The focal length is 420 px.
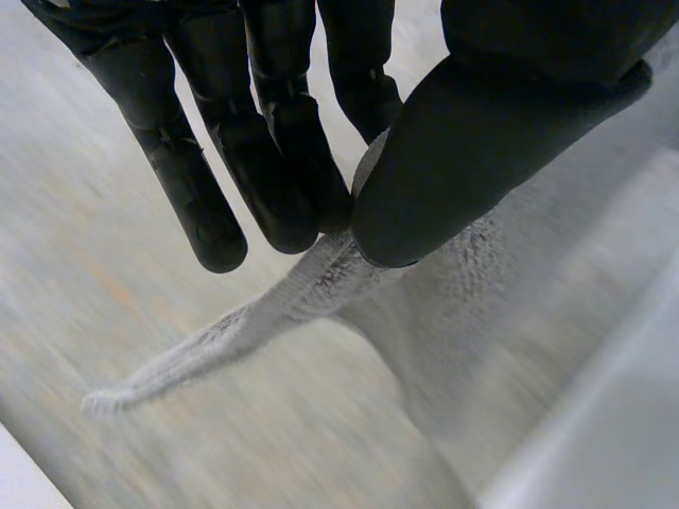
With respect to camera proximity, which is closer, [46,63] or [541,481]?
[541,481]

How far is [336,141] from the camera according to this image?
72.0cm

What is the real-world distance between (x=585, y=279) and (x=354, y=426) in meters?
0.436

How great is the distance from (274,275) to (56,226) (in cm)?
33.9

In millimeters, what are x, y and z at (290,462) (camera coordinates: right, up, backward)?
(-71, -290, -587)

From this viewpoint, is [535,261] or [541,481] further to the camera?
[535,261]

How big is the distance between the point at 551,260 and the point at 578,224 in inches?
3.25

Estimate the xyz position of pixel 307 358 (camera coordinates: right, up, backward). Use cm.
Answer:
(-4.9, -14.9, -61.6)

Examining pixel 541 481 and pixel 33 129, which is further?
pixel 33 129

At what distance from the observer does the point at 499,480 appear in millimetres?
602

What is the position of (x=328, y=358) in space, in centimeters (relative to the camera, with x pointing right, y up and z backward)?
(-1.8, -15.0, -61.8)

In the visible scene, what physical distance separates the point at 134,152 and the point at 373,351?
19.26 inches

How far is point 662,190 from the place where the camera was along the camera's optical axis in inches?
28.06

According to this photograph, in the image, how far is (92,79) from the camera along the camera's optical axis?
0.675 m

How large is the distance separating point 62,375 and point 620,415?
0.759 meters

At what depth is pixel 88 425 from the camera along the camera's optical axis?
1.897 feet

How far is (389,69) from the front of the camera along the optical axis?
71.9 centimetres

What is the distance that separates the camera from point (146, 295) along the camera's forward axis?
2.026 feet

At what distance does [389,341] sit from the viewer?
2.067 feet

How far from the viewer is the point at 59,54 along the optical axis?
67.8cm

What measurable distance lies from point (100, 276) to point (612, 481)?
0.715 meters
